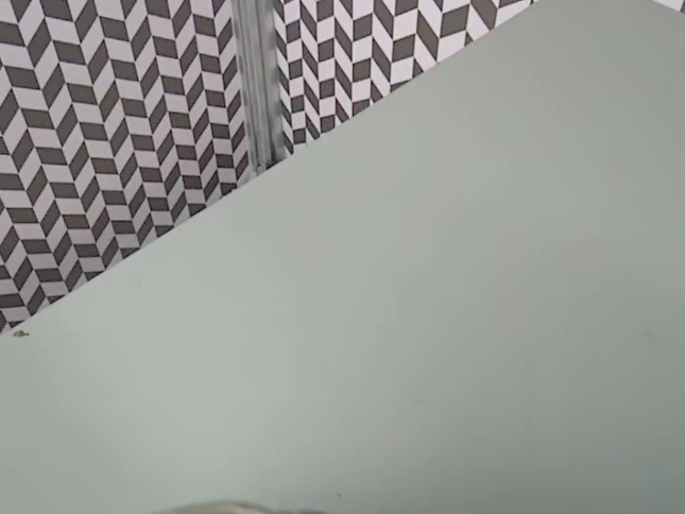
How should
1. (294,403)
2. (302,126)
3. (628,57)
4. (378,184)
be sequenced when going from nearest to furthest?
(294,403)
(378,184)
(628,57)
(302,126)

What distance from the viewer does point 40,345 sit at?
0.809 ft

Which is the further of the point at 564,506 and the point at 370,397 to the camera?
the point at 370,397

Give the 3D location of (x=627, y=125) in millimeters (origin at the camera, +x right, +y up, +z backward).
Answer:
(111, 46, -315)

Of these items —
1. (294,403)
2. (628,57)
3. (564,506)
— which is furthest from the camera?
(628,57)

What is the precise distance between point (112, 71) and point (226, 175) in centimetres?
22.5

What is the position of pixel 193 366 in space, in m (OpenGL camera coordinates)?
(-0.051, -0.037, -0.240)

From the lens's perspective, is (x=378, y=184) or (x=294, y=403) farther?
(x=378, y=184)

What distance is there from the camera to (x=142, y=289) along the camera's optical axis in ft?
0.865

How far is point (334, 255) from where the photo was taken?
274 mm

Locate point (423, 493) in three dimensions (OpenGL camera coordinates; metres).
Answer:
(0.023, -0.066, -0.209)

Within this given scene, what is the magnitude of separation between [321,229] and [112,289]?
0.276 feet

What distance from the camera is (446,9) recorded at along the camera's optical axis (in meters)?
0.607

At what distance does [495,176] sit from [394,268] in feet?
0.197

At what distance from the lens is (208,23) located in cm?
77.7

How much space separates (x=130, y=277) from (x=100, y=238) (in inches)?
22.42

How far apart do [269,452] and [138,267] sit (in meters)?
0.095

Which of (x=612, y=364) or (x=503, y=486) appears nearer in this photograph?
(x=503, y=486)

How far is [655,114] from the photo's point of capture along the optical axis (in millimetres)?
320

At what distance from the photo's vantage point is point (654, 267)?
0.869 ft

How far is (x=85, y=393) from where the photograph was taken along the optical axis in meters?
0.232

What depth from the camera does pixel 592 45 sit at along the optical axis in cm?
35.2

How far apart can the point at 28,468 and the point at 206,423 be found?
0.198ft
